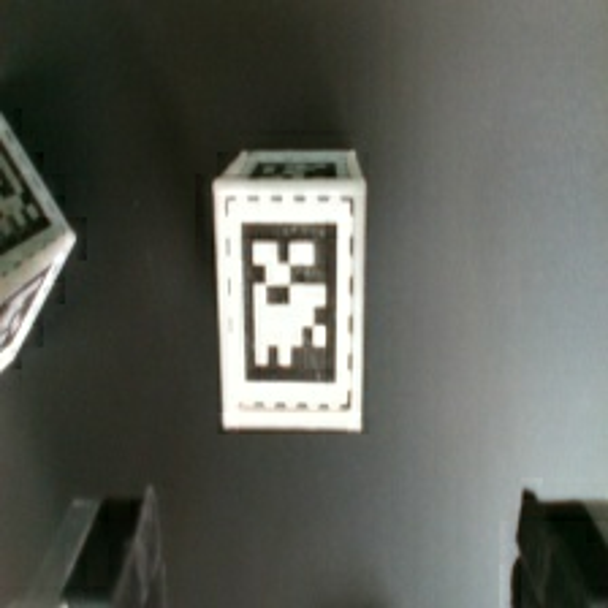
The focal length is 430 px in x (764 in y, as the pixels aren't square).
Q: For my depth test, please say which of the spot at pixel (302,248) and the spot at pixel (332,47) is the farther object. Reply in plain English.
A: In this photo, of the spot at pixel (302,248) and the spot at pixel (332,47), the more distant one is the spot at pixel (332,47).
Q: How far is the spot at pixel (318,392) from me, looking through this camera? Reply in plain English.
A: From the lens, the spot at pixel (318,392) is about 9.3 centimeters away.
Q: What depth does the camera see the spot at pixel (234,69) at? Reply in plain English.
A: The spot at pixel (234,69) sits 11.1 centimeters from the camera.
Q: Is the spot at pixel (55,432) or the spot at pixel (340,381) the nearer one? Reply in plain English.
A: Comparing the spot at pixel (55,432) with the spot at pixel (340,381), the nearer to the camera is the spot at pixel (340,381).
